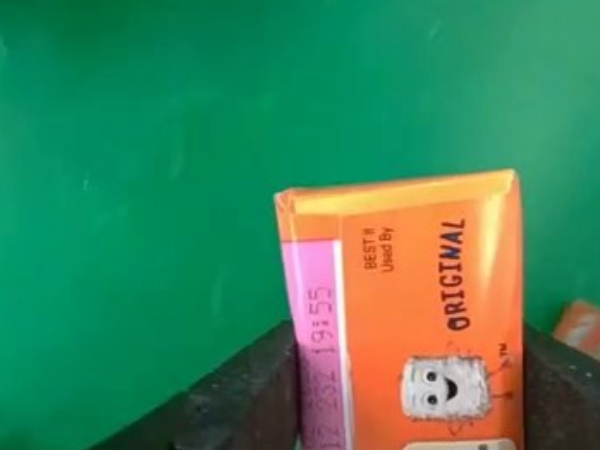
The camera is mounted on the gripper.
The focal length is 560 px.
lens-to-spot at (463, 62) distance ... 23.6 centimeters
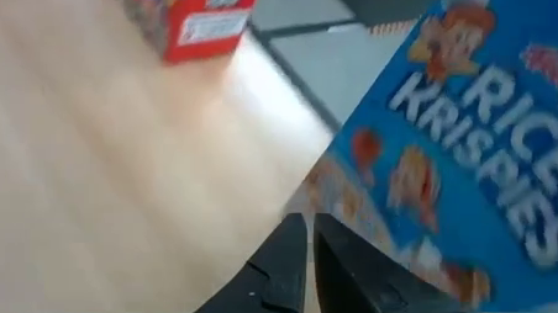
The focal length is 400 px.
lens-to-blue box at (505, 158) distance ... 9.1 centimeters
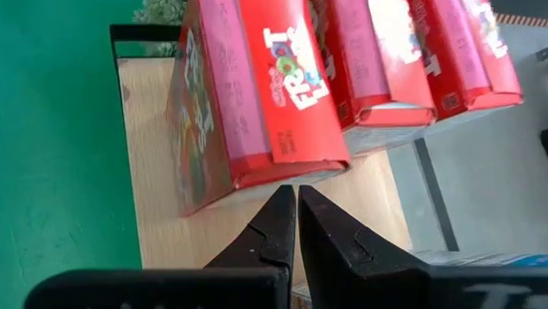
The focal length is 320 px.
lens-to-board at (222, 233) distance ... 20.6 centimeters
